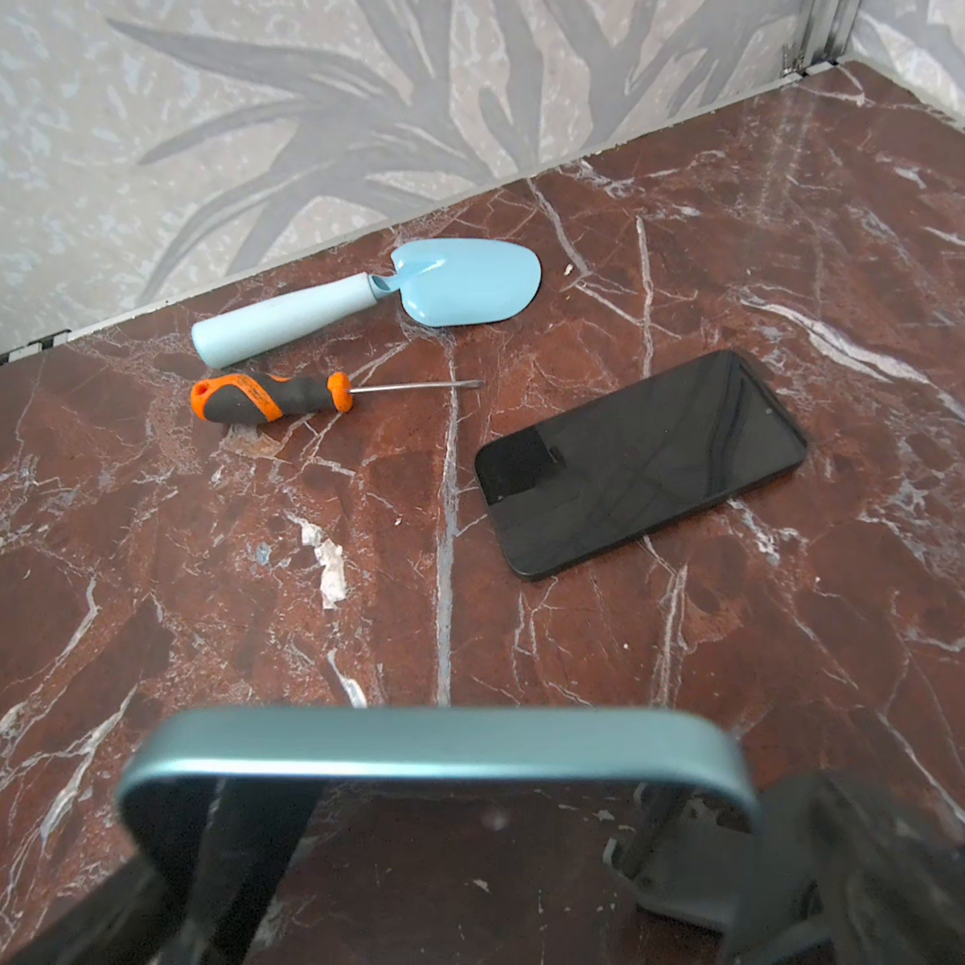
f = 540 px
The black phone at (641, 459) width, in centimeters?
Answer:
7.0
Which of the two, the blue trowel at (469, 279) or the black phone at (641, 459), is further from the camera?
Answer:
blue trowel
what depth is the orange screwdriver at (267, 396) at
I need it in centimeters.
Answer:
27.9
